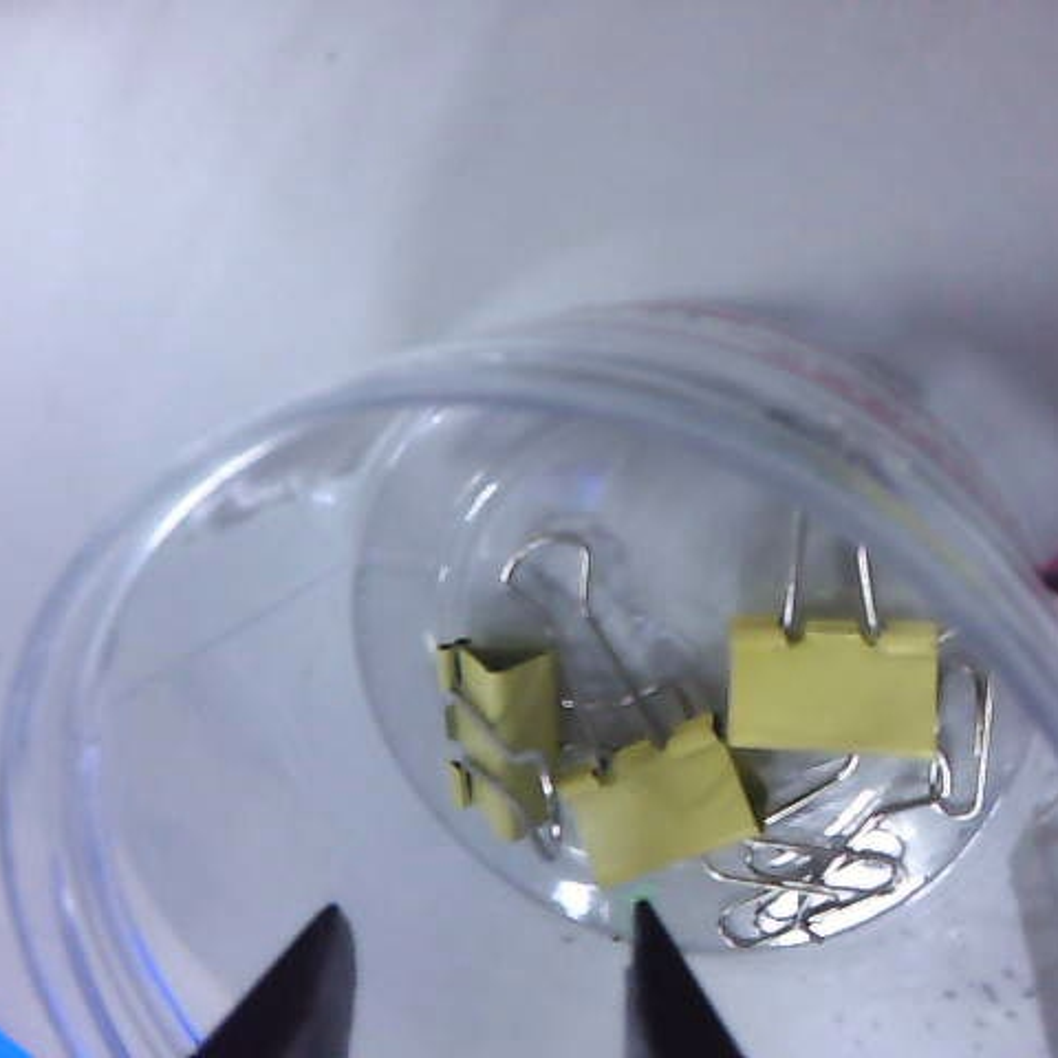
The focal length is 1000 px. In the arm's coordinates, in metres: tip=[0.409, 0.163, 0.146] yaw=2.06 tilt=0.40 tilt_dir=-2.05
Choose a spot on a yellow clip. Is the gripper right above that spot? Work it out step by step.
Yellow clip: pixel (673, 803)
Going straight down, the gripper lands at: (623, 701)
Offset right in the picture ≈ 0.009 m
Offset up in the picture ≈ -0.011 m
Picture right, in the arm's axes = (cos(yaw), sin(yaw)) = (cos(2.06), sin(2.06)) = (-0.470, 0.883)
Picture up, in the arm's axes = (-sin(yaw), cos(yaw)) = (-0.883, -0.470)
Move = offset right × picture right + offset up × picture up = 0.009 × (-0.470, 0.883) + (-0.011) × (-0.883, -0.470) = (0.005, 0.013) m
New position = tip + move = (0.409, 0.163) + (0.005, 0.013) = (0.414, 0.176) m
Distance to move = √(0.005² + 0.013²) = 0.014 m
Lined up (within 0.02 m)? 0.014 < 0.02, so yes
